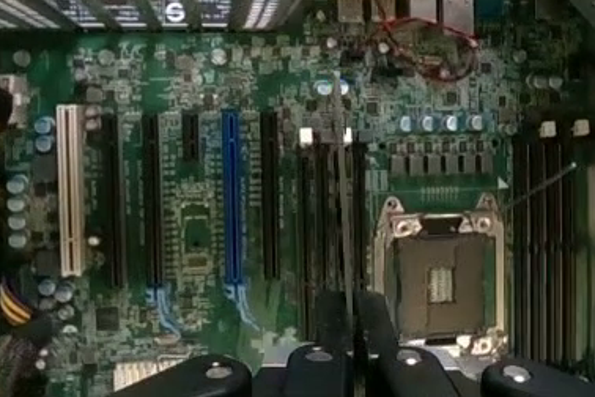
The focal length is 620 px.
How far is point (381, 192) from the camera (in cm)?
34.9
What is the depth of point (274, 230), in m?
0.333
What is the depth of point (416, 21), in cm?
32.6
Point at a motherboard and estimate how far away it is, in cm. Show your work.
Pixel: (202, 180)
Endpoints: (4, 226), (511, 169)
Size in the image = sqrt((511 - 4)^2 + (226 - 169)^2) = 510 px
Physical size ≈ 27.8 cm
Depth = focal length * physical size / size in the image = 620 * 27.8 / 510 = 33.8 cm
